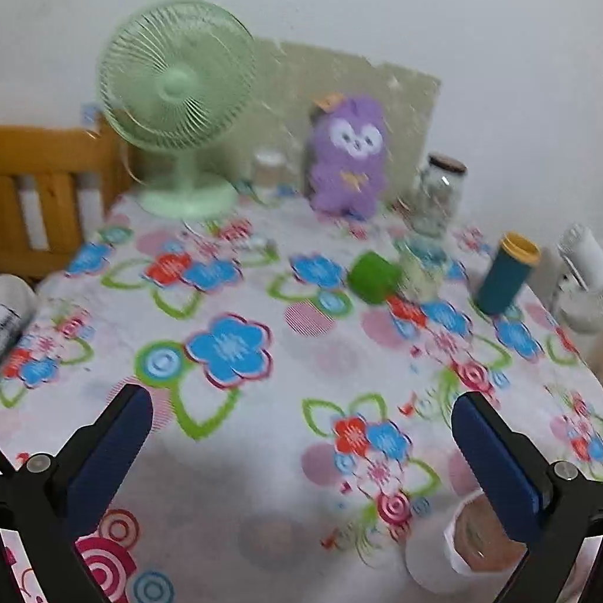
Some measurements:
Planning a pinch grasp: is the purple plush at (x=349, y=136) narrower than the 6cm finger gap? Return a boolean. false
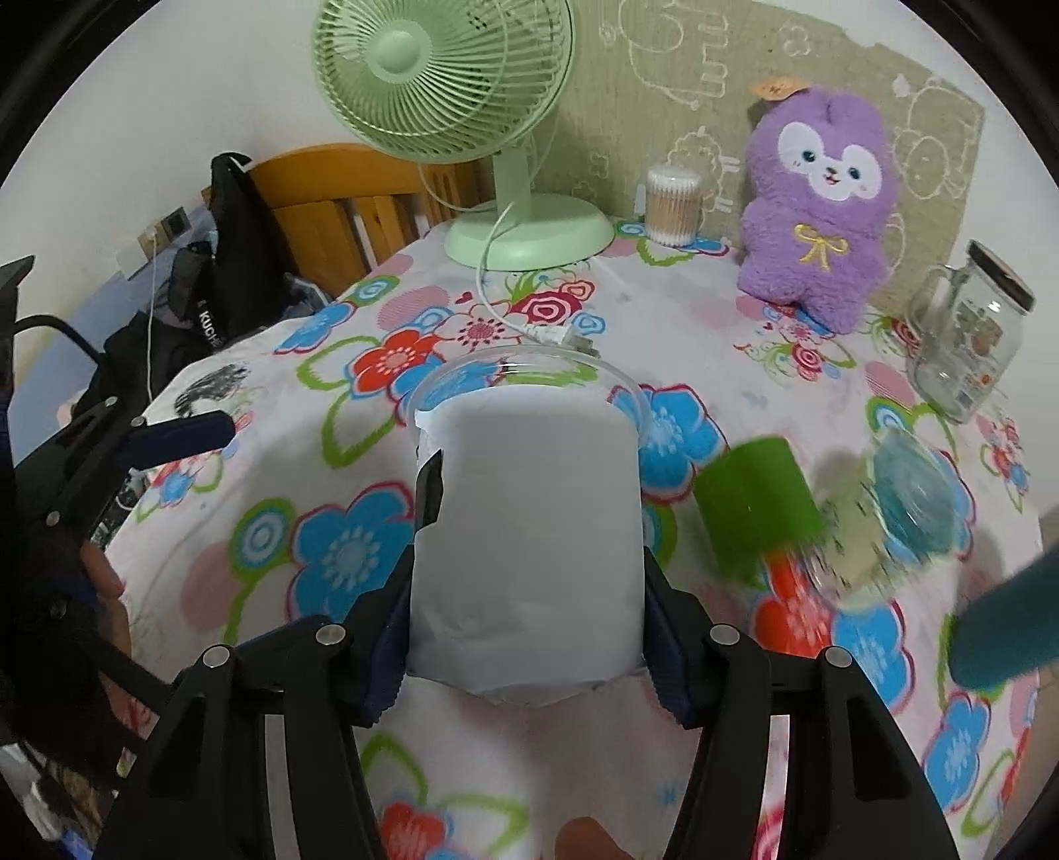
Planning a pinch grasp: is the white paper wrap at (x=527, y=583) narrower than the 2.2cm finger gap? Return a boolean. false
